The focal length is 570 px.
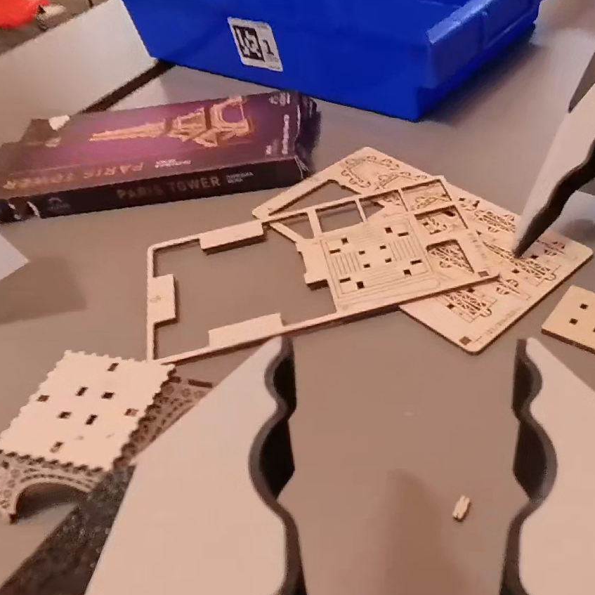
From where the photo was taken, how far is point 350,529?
187mm

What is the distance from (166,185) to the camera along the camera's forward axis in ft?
1.20

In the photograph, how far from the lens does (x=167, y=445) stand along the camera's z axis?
0.329 ft

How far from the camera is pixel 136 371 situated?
0.736ft

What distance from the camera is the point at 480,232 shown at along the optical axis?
11.45 inches

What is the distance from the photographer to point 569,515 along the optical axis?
0.07 meters

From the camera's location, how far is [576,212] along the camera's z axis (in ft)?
0.95

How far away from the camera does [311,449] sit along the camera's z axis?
0.22 meters

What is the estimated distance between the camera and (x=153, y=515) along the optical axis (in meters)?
0.08
